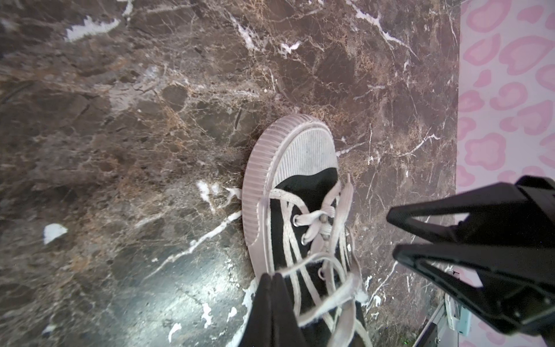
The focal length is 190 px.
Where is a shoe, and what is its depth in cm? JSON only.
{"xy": [295, 200], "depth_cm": 15.7}
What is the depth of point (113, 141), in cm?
12.1
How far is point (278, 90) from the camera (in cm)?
18.7
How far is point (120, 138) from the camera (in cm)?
12.3
